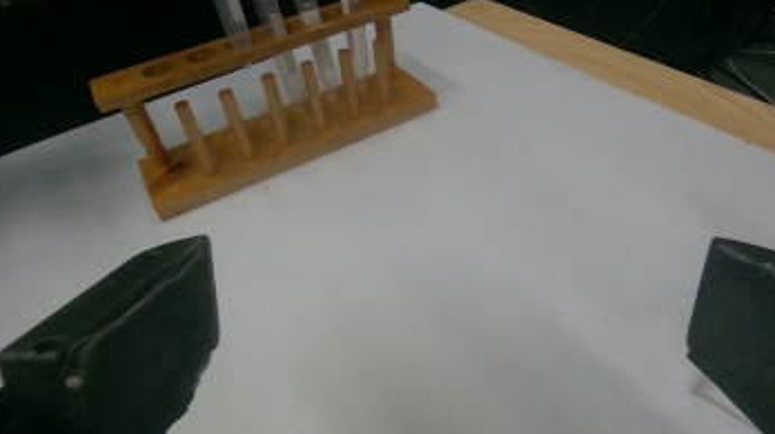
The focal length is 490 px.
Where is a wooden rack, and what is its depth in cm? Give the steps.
Pixel: (194, 172)
Opposite edges: (143, 145), (392, 62)
Size in pixels = sqrt((392 - 143)^2 + (145 - 62)^2) = 262 px
True size: about 19.8 cm
Distance = focal length * true size / size in pixels = 490 * 19.8 / 262 = 37.0 cm
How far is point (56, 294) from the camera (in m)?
0.305
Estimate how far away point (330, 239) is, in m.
0.323
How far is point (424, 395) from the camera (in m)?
0.241
